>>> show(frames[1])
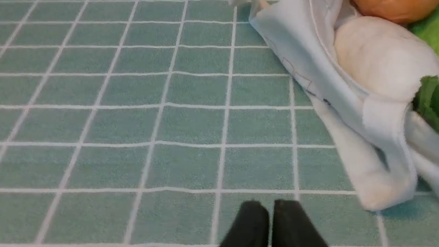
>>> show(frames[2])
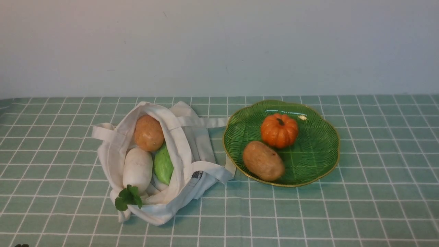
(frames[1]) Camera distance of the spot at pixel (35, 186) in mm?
299 mm.
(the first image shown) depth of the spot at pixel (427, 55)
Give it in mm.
286 mm.
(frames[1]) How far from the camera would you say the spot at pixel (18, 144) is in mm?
324 mm.
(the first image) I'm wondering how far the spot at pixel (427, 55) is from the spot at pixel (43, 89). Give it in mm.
262 mm.
